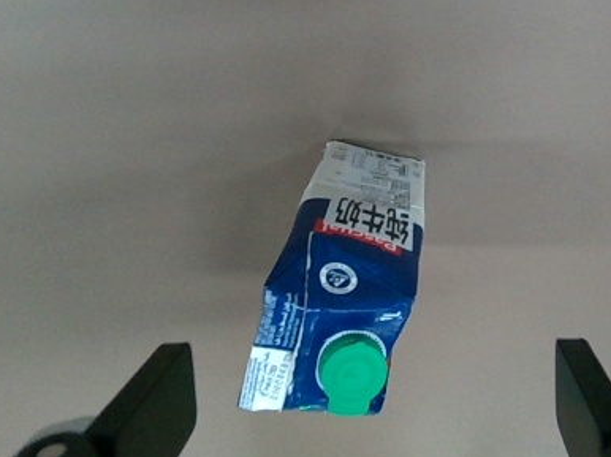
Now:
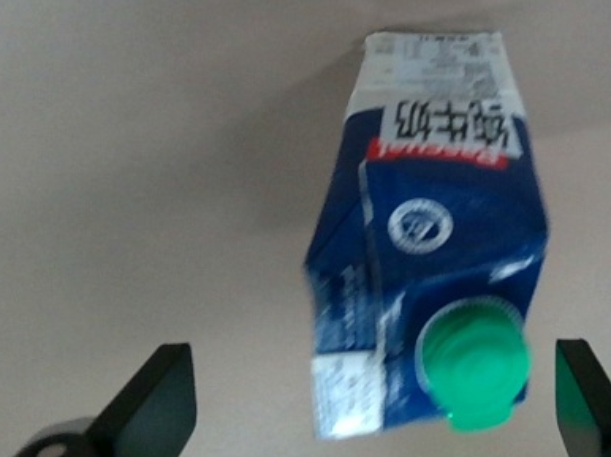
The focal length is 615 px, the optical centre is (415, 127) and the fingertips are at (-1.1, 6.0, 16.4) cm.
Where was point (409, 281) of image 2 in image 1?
[324, 309]
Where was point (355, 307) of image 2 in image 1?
[286, 319]
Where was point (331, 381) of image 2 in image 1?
[259, 366]
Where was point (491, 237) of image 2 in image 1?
[379, 294]
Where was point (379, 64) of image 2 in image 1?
[332, 165]
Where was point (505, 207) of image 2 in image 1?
[393, 279]
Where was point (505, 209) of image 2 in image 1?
[392, 279]
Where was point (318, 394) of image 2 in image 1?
[249, 374]
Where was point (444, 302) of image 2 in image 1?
[341, 328]
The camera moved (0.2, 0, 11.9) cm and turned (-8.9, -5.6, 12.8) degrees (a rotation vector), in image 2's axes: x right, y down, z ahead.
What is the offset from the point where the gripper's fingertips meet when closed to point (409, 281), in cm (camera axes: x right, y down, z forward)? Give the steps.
Match in image 1: (324, 309)
Lens distortion: small
Corrected for the turn = (324, 309) rotated by (8.9, 5.6, -12.8) degrees = (417, 217)
Shift in y = 217 - 281 = -64 px
Pixels from centre = 217 - 127 = 90 px
Depth = (focal length × move down - pixels from centre × move ahead) / shift = (615 × 0 - 90 × 11.9) / (-64) = (0 - 1071) / (-64) = -1071 / (-64) = 16.7 cm
Right of the camera = (x - centre x) × depth / focal length = (409 - 415) × 16.7 / 615 = -0.2 cm
Down from the camera = (y - centre y) × depth / focal length = (281 - 127) × 16.7 / 615 = 4.2 cm
From the fingertips = (right, down, depth) - fingertips = (-0.2, 4.2, 16.7) - (-1.1, 6.0, 16.4) = (0.9, -1.8, 0.3) cm
If I closed now, would that point be between the fingertips? maybe
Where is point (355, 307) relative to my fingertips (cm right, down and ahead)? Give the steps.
Match in image 1: (286, 319)
Lens distortion: small
Corrected for the turn = (286, 319) rotated by (8.9, 5.6, -12.8) degrees = (384, 233)
Shift in y = 233 - 307 = -74 px
Pixels from centre = 233 - 127 = 106 px
Depth = (focal length × move down - pixels from centre × move ahead) / shift = (615 × 0 - 106 × 11.9) / (-74) = (0 - 1261.4) / (-74) = -1261.4 / (-74) = 17.0 cm
Right of the camera = (x - centre x) × depth / focal length = (355 - 415) × 17.0 / 615 = -1.7 cm
Down from the camera = (y - centre y) × depth / focal length = (307 - 127) × 17.0 / 615 = 5.0 cm
From the fingertips = (right, down, depth) - fingertips = (-1.7, 5.0, 17.0) - (-1.1, 6.0, 16.4) = (-0.6, -1.0, 0.6) cm
If I closed now, would that point be between the fingertips? maybe
